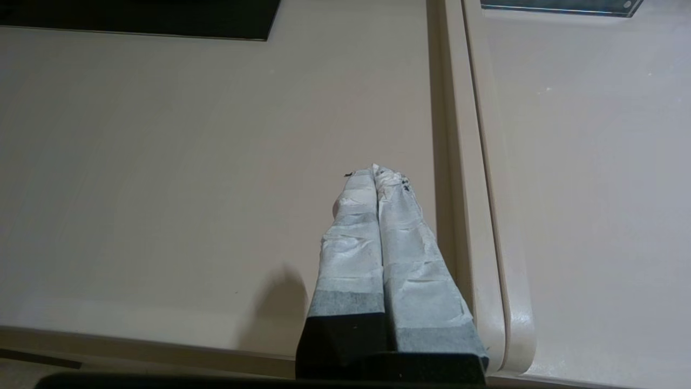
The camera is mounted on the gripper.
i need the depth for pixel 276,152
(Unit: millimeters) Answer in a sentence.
Pixel 276,152 sits about 253 mm away.
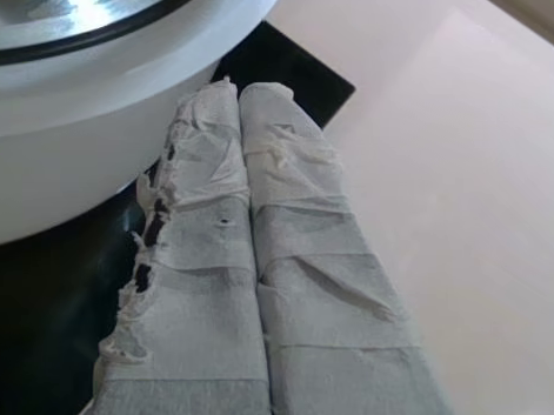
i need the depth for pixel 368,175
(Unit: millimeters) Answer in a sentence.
Pixel 368,175 sits about 427 mm away.
